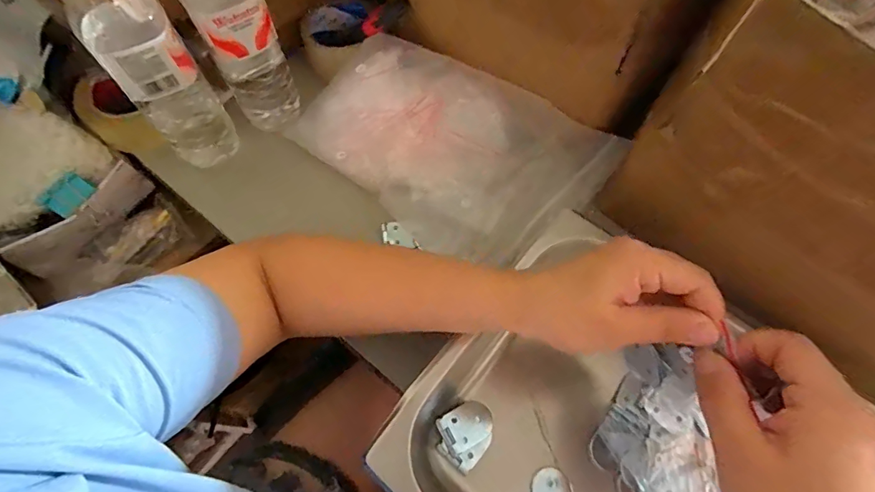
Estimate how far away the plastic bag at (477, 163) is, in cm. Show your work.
Edges: (333, 77), (586, 203)
Actual size: about 29.1 cm
Size in the image = sqrt((586 - 333)^2 + (203 - 77)^2) = 283 px
Focal length: about 420 px
Depth = focal length * actual size / size in the image = 420 * 29.1 / 283 = 43.2 cm
